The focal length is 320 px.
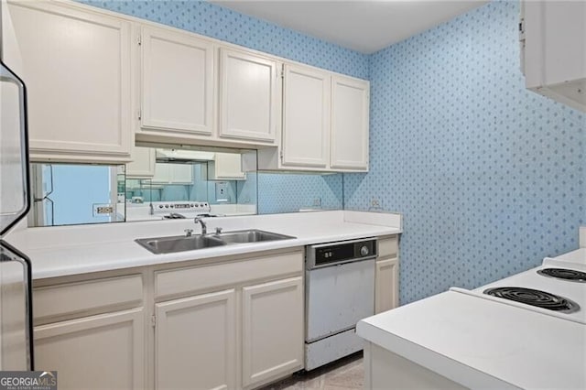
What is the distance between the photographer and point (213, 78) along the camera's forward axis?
2.04 metres

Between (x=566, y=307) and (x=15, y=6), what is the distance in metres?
2.45

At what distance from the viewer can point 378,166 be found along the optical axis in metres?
2.87

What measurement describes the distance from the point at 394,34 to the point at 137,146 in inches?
83.9

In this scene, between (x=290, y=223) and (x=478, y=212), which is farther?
(x=290, y=223)

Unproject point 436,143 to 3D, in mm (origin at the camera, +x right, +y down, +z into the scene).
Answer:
(1083, -391, 2424)

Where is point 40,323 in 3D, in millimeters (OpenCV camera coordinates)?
(-1009, 514, 1282)

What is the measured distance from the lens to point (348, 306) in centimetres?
226

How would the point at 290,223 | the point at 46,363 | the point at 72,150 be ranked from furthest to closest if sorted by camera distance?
the point at 290,223 > the point at 72,150 > the point at 46,363

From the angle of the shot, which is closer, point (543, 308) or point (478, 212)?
point (543, 308)

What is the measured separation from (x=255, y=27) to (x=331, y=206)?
169 centimetres

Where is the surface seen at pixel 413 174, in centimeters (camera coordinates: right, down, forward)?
(97, -17, 258)

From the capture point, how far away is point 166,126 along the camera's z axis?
6.13 feet

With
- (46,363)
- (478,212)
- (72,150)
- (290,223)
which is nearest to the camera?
(46,363)

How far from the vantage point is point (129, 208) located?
2059mm

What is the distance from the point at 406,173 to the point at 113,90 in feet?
7.03

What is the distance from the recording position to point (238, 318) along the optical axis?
1.80 metres

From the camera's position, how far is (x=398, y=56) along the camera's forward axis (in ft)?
8.91

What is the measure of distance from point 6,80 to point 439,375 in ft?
4.33

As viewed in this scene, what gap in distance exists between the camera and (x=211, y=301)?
1.69 meters

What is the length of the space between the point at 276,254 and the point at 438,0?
1.97 metres

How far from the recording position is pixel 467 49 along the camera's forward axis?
2242 millimetres

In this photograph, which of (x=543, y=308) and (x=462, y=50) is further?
(x=462, y=50)
